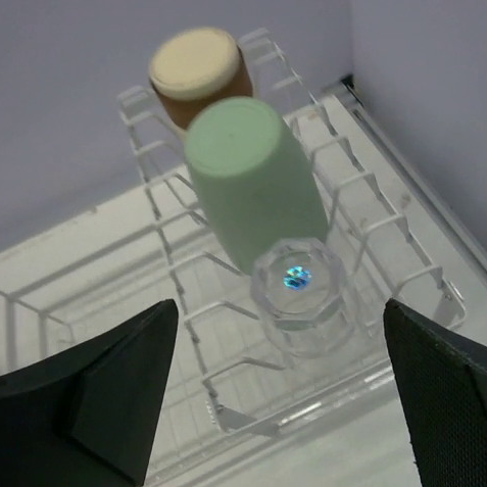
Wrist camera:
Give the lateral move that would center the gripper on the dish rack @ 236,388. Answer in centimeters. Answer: left: 5.2 cm
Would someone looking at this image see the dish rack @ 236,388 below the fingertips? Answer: yes
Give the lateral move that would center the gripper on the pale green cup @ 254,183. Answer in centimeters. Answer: left: 1.2 cm
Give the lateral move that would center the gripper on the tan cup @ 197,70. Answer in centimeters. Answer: left: 5.5 cm
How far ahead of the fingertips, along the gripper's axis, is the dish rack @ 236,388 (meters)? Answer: about 0.097 m
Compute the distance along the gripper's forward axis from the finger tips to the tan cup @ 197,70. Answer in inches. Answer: about 7.1 in
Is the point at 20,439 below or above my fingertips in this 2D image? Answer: below
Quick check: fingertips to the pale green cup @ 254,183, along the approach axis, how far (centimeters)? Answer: about 7.0 cm
